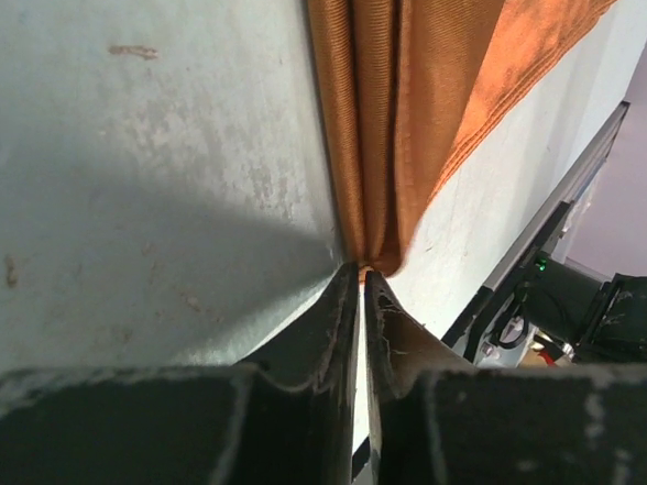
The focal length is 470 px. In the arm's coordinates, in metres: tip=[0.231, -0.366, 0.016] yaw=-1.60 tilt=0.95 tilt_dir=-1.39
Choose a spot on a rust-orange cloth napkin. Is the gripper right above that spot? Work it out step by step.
Rust-orange cloth napkin: pixel (443, 31)
Going straight down, the gripper lands at: (338, 268)
Gap right in the image: about 0.039 m
Gap up in the image: about 0.066 m
Image right, in the arm's axes = (cos(yaw), sin(yaw)) = (cos(-1.60), sin(-1.60)) = (-0.029, -1.000)
Image up, in the arm's axes = (-sin(yaw), cos(yaw)) = (1.000, -0.029)
Move = gap right * image right + gap up * image up = 0.039 * (-0.029, -1.000) + 0.066 * (1.000, -0.029) = (0.065, -0.041) m
New position = tip + move = (0.231, -0.366) + (0.065, -0.041) = (0.296, -0.407) m
Length of the move = sqrt(0.065^2 + (-0.041)^2) = 0.077 m
Lined up (within 0.02 m)? 0.077 >= 0.02, so no
